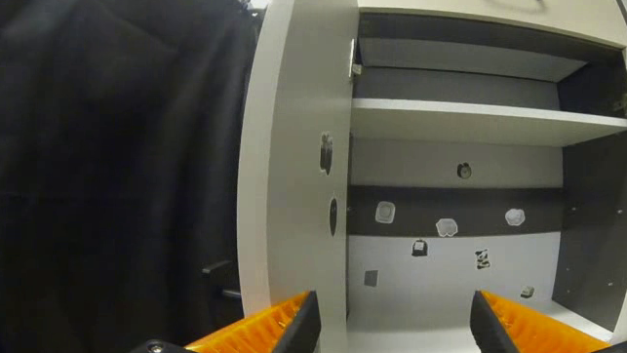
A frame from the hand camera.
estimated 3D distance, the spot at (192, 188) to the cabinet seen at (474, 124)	0.653 m.
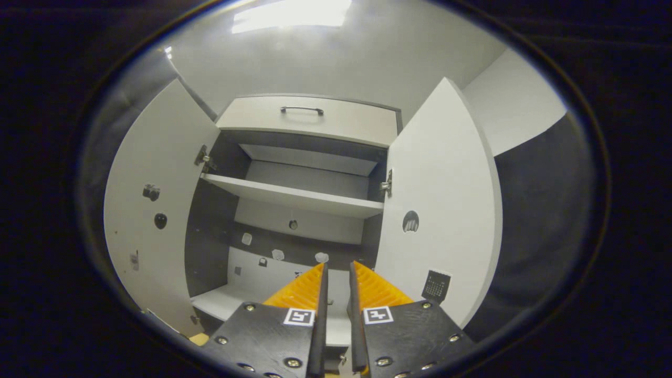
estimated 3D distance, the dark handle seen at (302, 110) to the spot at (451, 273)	0.482 m.
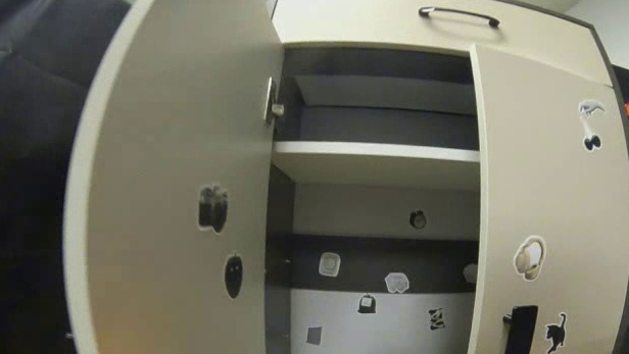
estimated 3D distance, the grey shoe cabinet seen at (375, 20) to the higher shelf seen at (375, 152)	0.219 m.
